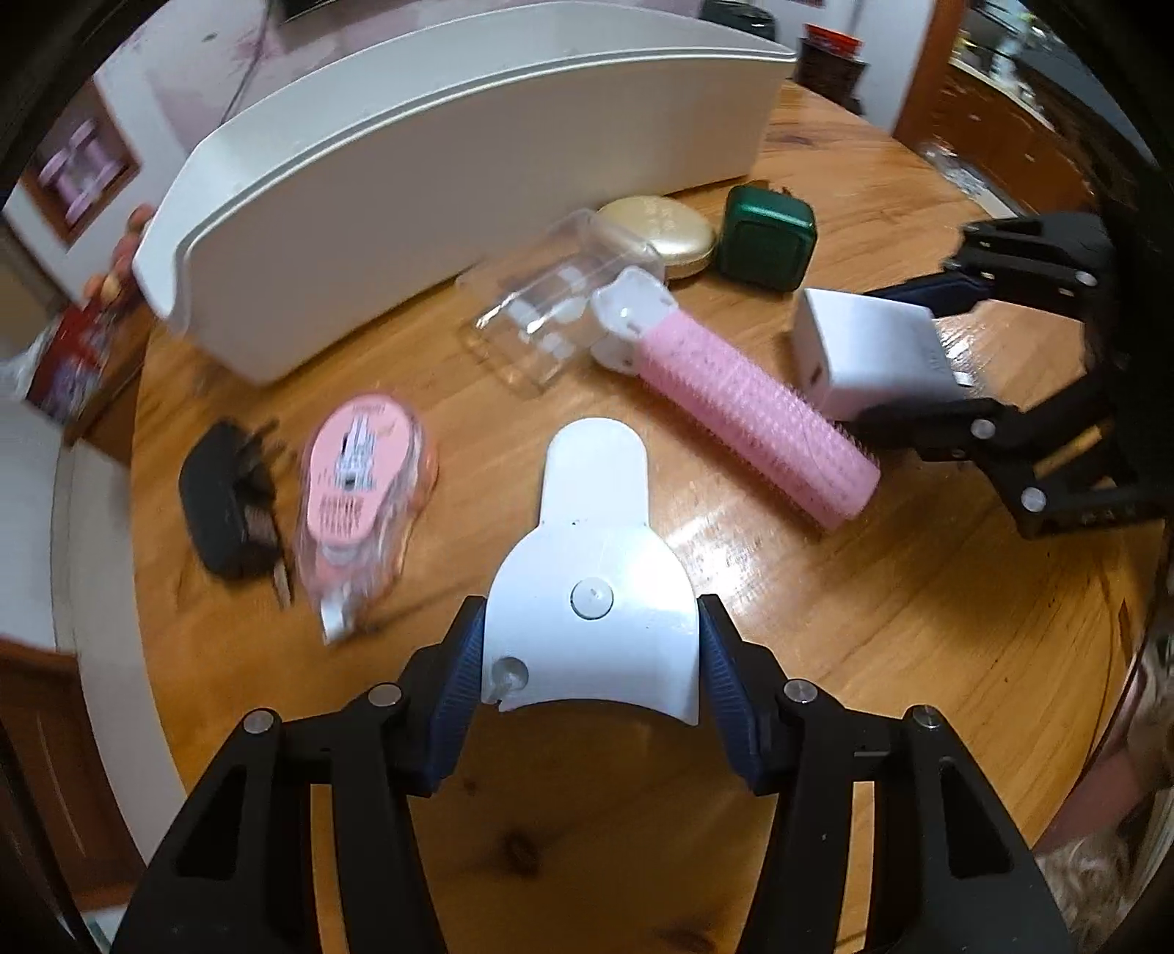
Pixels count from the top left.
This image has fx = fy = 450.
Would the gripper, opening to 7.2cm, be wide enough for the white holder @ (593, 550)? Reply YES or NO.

YES

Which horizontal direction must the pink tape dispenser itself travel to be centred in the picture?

right

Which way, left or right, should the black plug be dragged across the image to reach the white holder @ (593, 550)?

right

